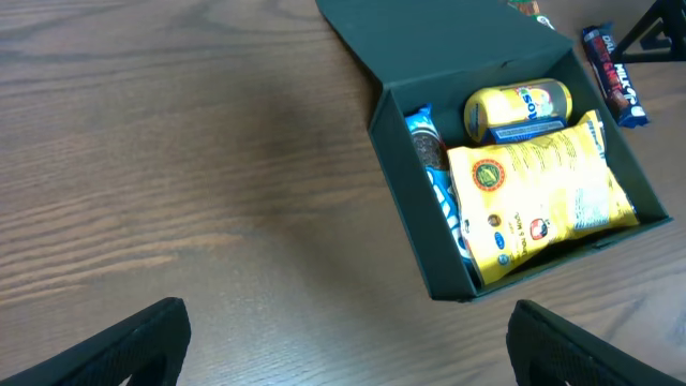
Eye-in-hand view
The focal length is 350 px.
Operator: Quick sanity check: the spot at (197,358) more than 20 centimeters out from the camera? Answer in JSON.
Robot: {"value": true}
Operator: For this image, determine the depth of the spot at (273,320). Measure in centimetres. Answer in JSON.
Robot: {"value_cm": 30.3}
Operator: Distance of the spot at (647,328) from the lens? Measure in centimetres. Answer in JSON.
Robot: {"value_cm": 34.5}
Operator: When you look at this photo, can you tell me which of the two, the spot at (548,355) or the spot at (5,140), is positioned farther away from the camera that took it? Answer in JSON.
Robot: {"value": "spot at (5,140)"}
